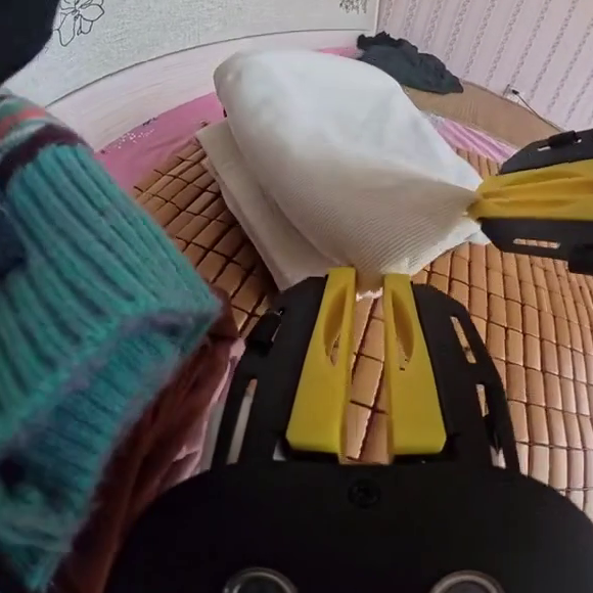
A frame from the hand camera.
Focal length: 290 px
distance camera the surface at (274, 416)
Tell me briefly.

Around 0.071 metres.

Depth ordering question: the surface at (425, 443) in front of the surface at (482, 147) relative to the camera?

Yep.

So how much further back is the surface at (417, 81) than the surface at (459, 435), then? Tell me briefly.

Approximately 0.612 metres.

